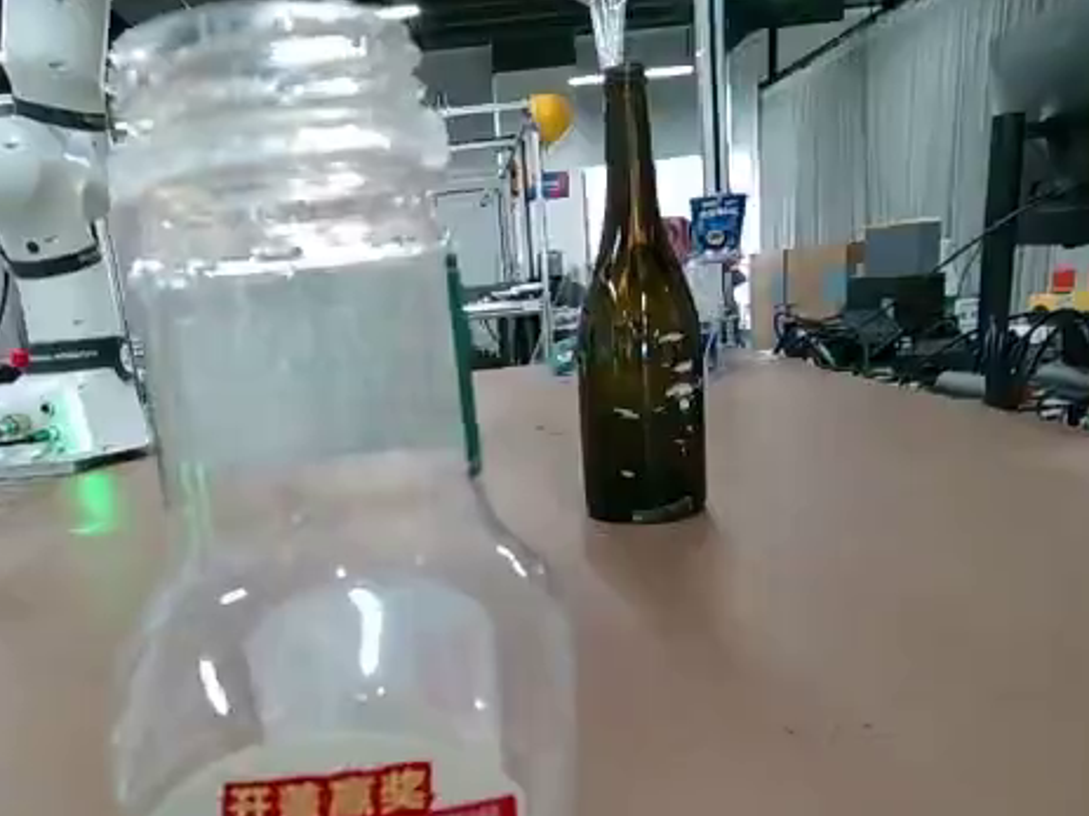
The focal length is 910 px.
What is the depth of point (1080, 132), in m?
1.189
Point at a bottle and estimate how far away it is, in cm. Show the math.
Pixel: (638, 335)
Endpoints: (631, 64), (645, 523)
Span in the image = √((645 - 631)² + (523 - 64)²) = 459 px
Physical span ≈ 29.3 cm
Depth = focal length · physical span / span in the image = 910 · 29.3 / 459 = 58.1 cm
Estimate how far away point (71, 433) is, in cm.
107.4
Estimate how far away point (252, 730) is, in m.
0.099
